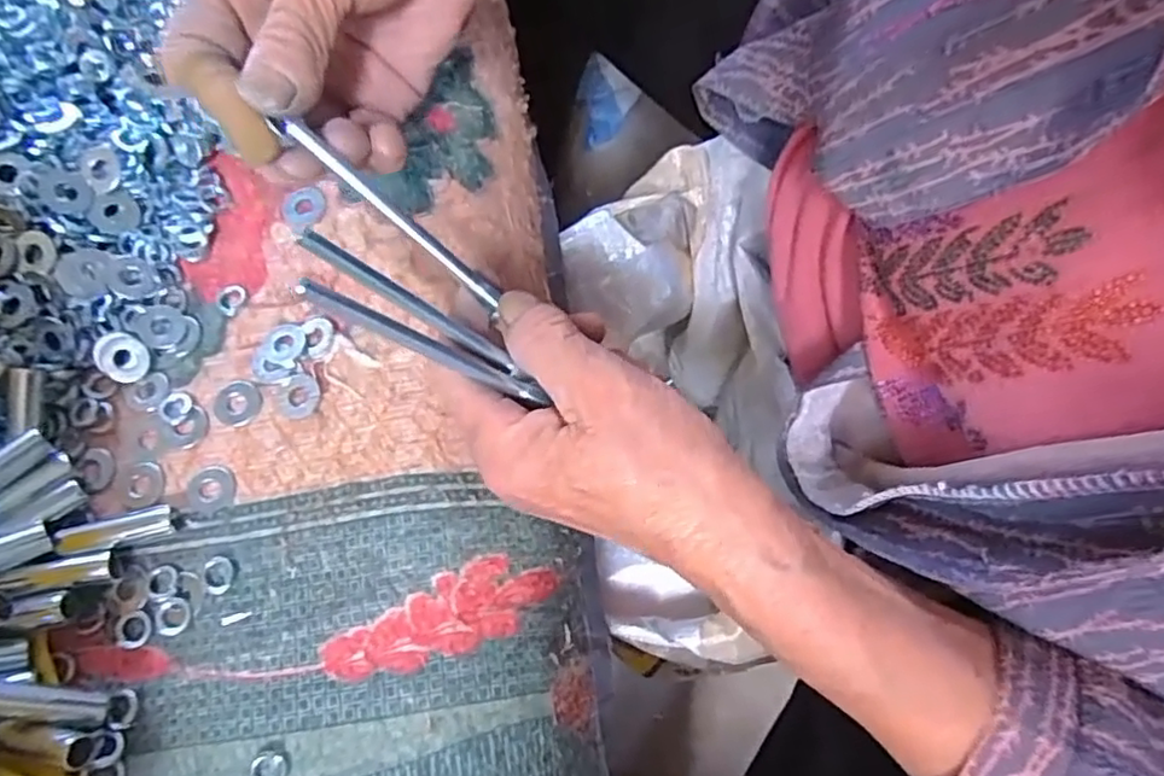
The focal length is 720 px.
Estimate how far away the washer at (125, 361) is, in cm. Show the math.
Edge pixels: (93, 358), (151, 358)
Physical size ≈ 2.3 cm
Size in pixels = 151 - 93 = 58 px
Distance = focal length * physical size / size in pixels = 720 * 2.3 / 58 = 28.6 cm
